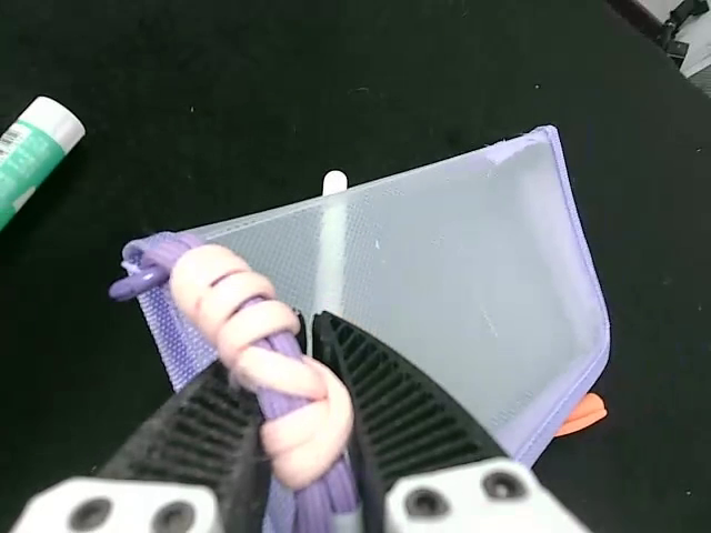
farthest of the point at x=663, y=328 and the point at x=341, y=278:
the point at x=663, y=328
dist the point at x=191, y=271 to the pouch at pixel x=467, y=278:
175 mm
viewer distance to the pouch at pixel x=467, y=278:
243 mm
